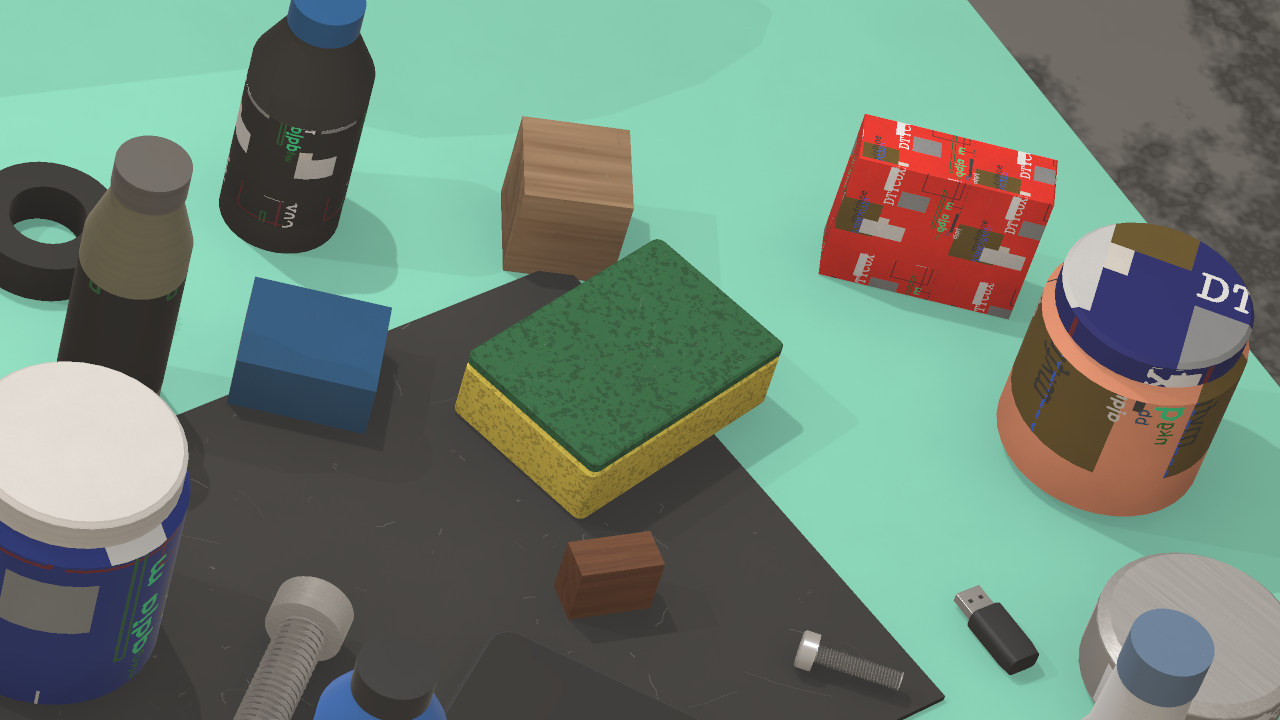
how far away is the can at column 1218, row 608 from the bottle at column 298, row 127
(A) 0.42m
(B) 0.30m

(A)

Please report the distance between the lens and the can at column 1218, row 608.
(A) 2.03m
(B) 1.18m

(A)

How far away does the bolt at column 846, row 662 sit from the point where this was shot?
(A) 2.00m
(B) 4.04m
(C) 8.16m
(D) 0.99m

(A)

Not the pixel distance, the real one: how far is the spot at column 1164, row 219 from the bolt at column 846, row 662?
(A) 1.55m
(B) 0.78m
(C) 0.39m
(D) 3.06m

(A)

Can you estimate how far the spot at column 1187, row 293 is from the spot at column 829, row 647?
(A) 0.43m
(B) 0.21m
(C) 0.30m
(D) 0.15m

(B)

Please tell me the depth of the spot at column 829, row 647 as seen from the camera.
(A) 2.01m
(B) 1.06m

(A)

